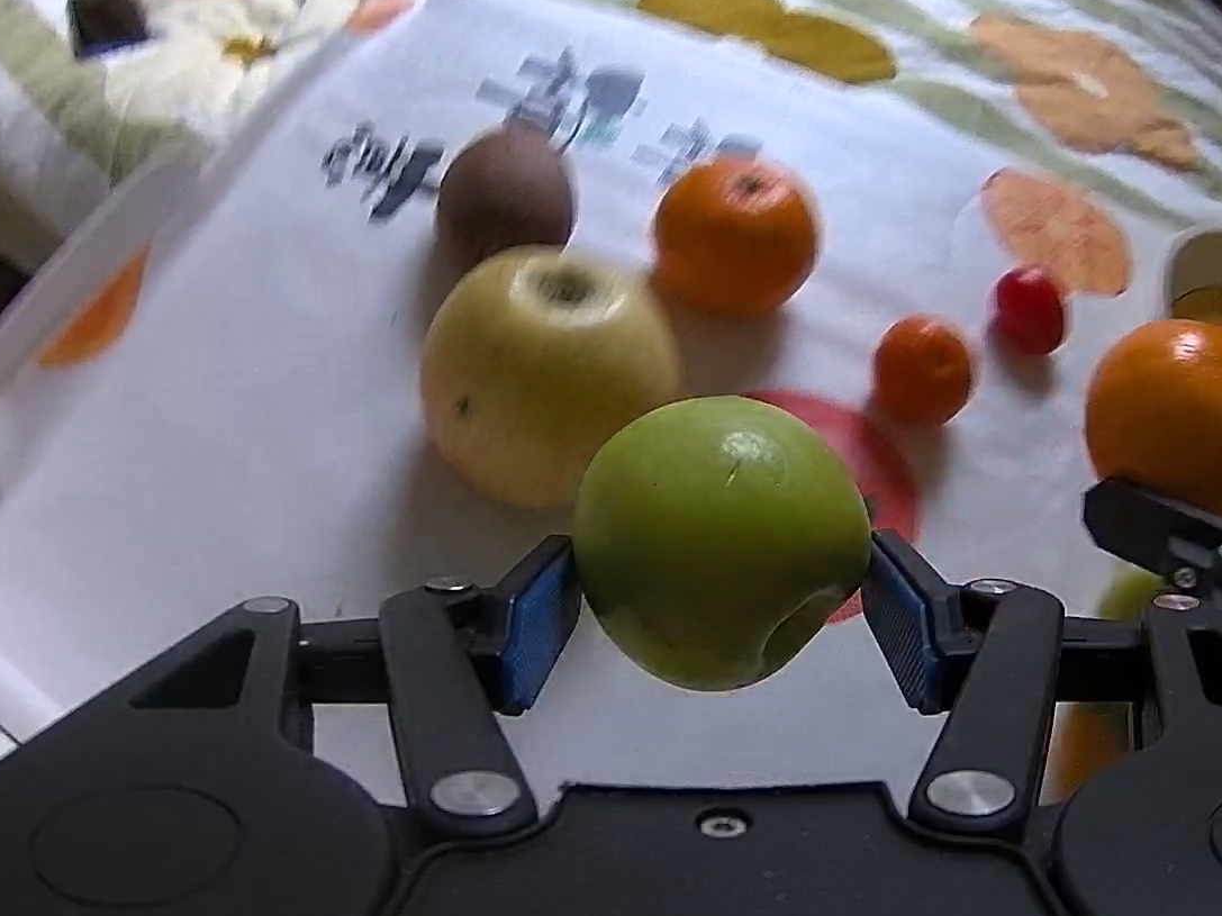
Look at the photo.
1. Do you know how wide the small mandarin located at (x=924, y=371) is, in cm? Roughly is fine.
about 4cm
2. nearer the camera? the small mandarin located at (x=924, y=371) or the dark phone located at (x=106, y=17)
the small mandarin
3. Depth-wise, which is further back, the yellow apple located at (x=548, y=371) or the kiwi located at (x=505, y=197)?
the kiwi
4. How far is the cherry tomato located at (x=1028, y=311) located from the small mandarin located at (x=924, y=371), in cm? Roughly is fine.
about 7cm
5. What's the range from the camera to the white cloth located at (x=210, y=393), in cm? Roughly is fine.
about 24cm
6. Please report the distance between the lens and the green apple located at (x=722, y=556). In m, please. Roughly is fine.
about 0.12m
